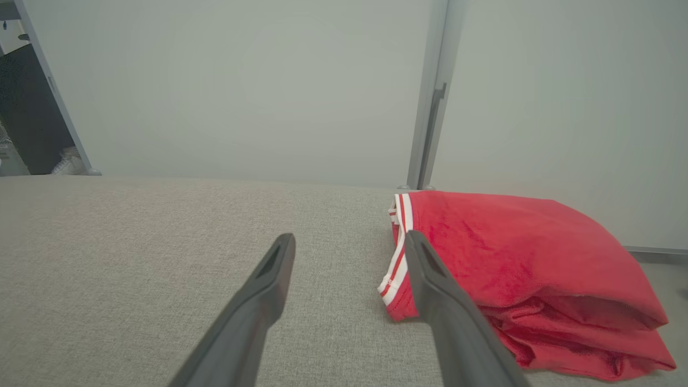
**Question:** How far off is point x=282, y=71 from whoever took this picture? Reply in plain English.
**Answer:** Along the camera's viewing axis, point x=282, y=71 is 61.3 cm out.

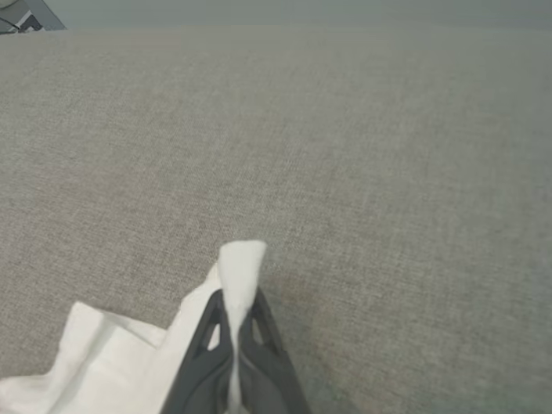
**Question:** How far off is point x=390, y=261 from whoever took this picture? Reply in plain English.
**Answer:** Along the camera's viewing axis, point x=390, y=261 is 15.3 cm out.

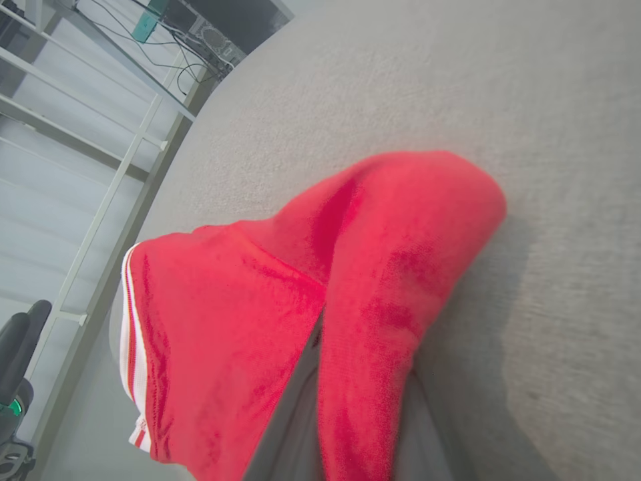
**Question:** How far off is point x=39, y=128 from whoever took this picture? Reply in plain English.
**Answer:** Along the camera's viewing axis, point x=39, y=128 is 129.5 cm out.

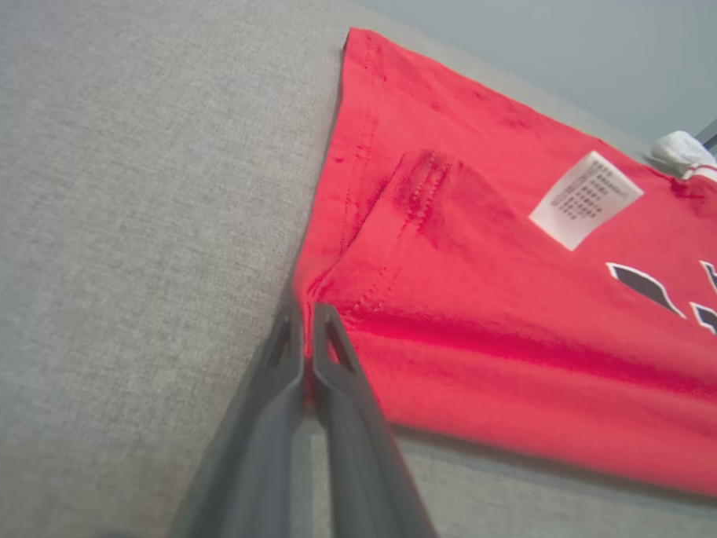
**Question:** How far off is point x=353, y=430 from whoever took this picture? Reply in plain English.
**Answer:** Along the camera's viewing axis, point x=353, y=430 is 6.7 cm out.

